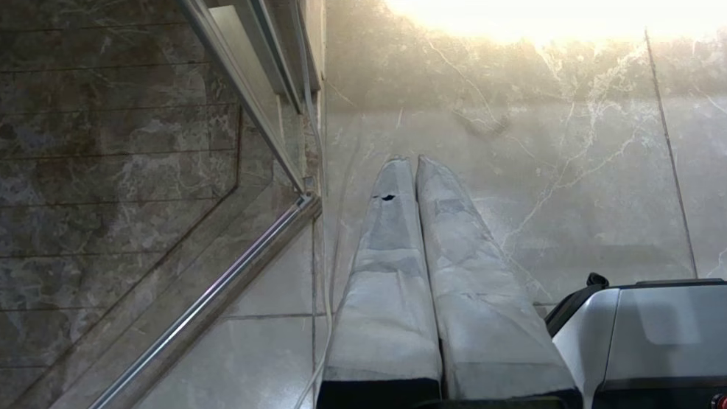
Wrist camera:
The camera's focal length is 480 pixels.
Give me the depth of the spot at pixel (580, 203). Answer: 75.1 centimetres.
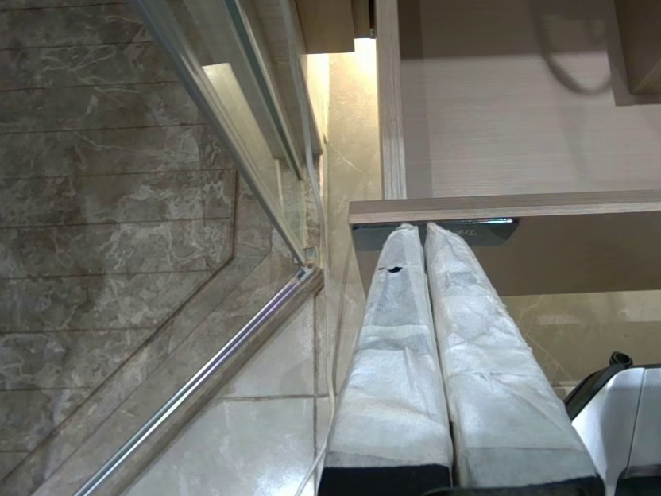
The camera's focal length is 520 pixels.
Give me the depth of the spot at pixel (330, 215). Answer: 78.9 centimetres.
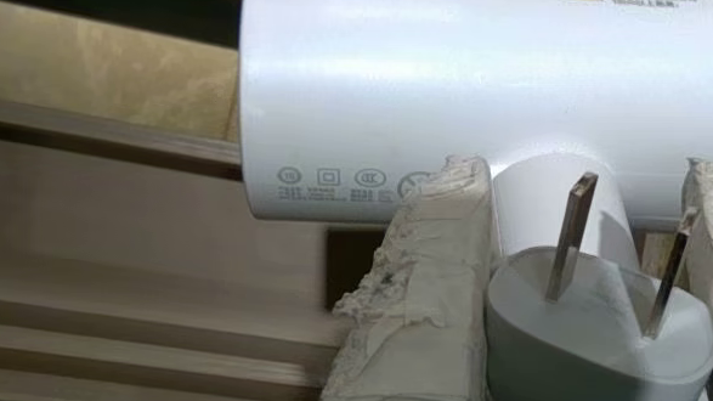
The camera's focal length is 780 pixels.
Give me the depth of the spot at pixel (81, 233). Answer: 81.6 centimetres.
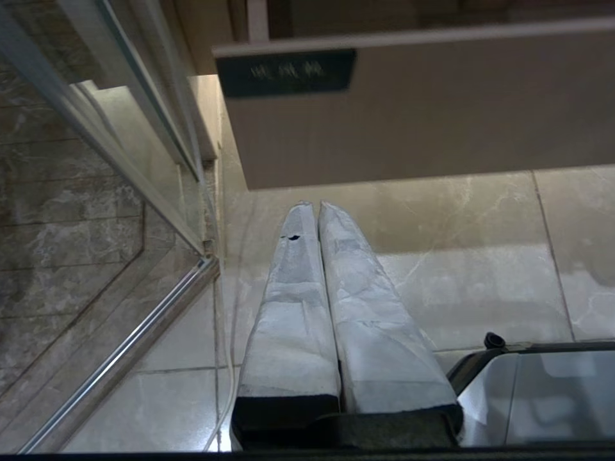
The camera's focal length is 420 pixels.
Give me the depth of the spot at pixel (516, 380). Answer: 44.9 centimetres.
